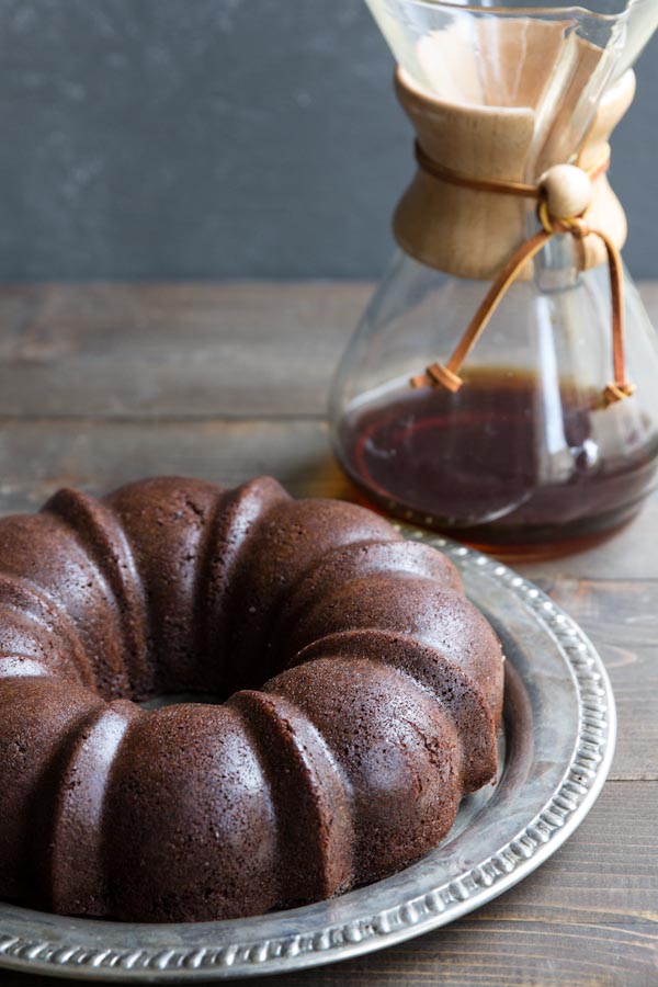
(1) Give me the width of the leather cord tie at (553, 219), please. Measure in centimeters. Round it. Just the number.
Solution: 9
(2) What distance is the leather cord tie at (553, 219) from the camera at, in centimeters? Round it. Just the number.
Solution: 76
